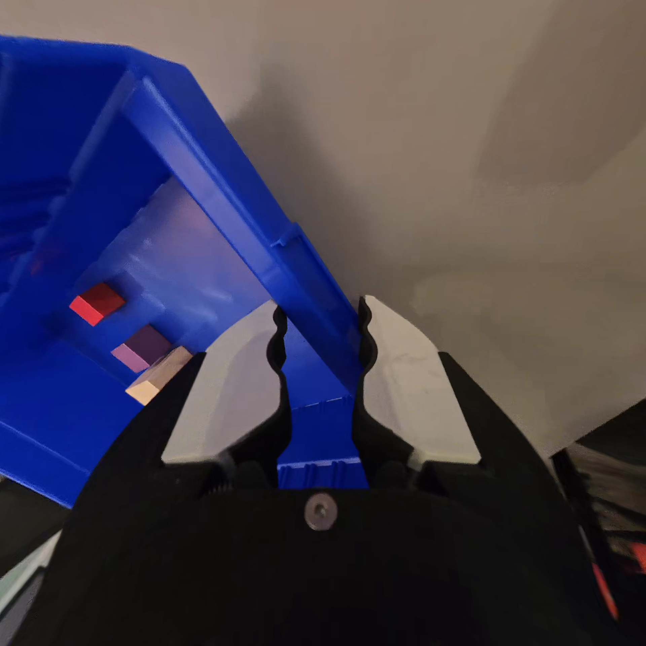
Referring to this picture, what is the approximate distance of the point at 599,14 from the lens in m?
0.08

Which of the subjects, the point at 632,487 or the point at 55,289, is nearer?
the point at 55,289

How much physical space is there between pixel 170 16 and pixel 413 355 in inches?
6.25

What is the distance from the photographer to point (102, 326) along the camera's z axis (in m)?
0.23

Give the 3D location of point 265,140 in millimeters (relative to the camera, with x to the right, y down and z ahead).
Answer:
(-26, -83, 123)

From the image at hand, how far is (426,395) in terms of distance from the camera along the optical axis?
0.08m

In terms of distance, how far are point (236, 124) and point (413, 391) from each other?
0.442 ft

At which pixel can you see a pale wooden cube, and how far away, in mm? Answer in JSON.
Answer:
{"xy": [159, 375], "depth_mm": 205}

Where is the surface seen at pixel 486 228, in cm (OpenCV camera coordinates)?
(7.5, -4.3, 12.4)

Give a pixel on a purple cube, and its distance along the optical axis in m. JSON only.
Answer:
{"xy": [141, 347], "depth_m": 0.208}

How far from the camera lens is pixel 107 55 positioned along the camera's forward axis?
71mm

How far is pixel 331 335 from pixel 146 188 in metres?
0.12

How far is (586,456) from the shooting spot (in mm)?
1206

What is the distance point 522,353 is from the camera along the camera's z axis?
0.16m

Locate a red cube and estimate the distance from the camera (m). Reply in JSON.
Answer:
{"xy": [97, 303], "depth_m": 0.190}

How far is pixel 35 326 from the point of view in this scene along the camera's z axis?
0.23 meters

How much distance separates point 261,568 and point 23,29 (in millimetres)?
222

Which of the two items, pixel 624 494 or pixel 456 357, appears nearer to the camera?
pixel 456 357

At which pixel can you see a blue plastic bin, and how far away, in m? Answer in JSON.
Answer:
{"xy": [209, 168], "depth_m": 0.088}

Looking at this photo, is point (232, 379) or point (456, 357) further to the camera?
point (456, 357)

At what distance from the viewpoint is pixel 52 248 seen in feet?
0.45
